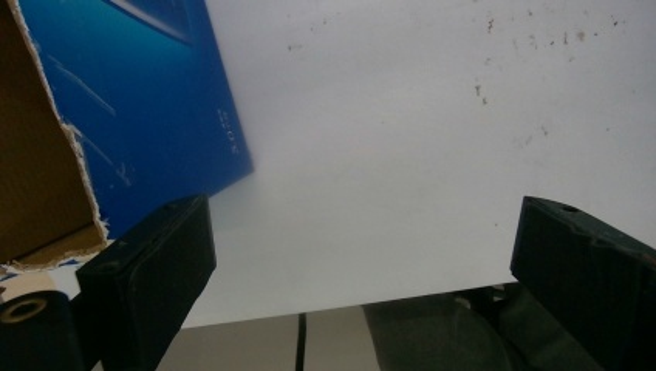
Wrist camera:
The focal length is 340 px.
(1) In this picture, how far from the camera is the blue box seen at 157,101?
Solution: 161 millimeters
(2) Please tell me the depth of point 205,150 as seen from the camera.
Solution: 200 millimeters
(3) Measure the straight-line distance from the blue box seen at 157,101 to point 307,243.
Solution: 169 millimeters
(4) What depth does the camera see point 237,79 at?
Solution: 261 millimeters
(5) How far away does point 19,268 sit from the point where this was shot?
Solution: 127 millimeters
